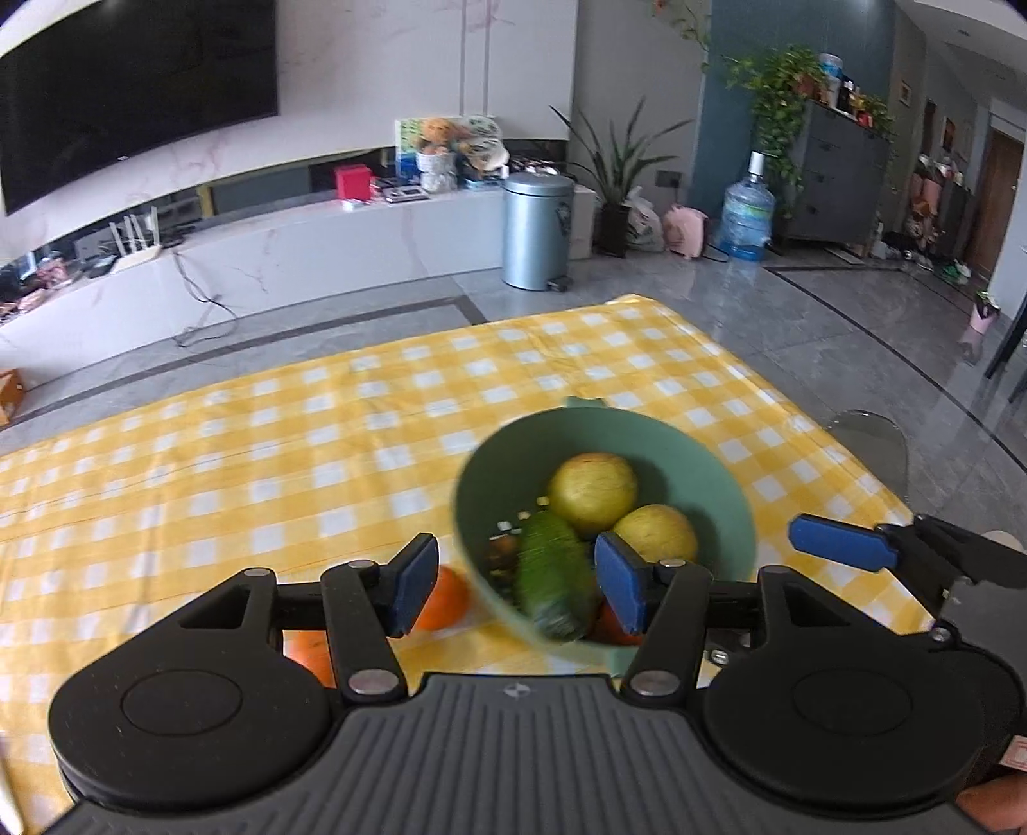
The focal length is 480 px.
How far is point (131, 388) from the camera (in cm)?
118.6
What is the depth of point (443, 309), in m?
1.562
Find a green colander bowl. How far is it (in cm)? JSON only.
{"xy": [511, 467], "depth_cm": 35.1}
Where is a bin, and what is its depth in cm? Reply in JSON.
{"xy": [536, 239], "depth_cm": 157.7}
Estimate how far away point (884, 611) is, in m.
0.301
